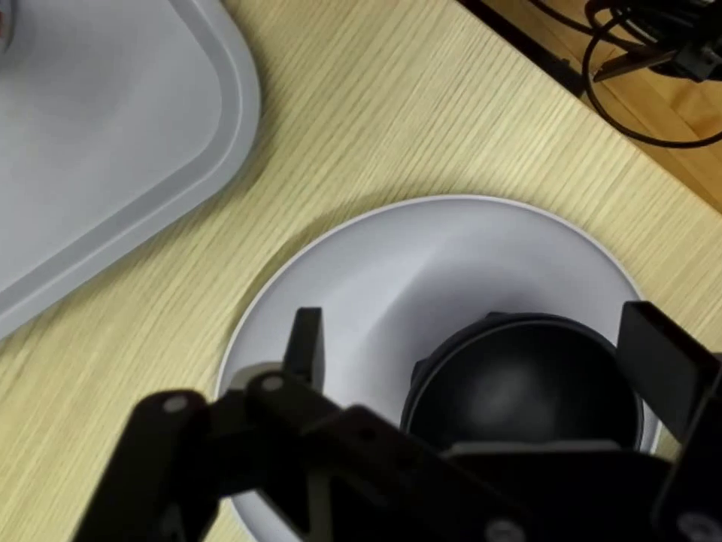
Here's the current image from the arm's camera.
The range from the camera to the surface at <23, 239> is 11.1 in.
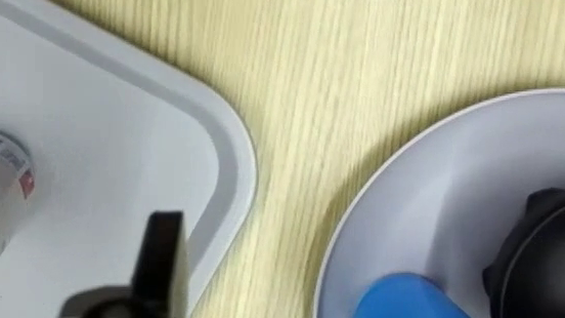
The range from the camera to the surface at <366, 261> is 17.1 in.
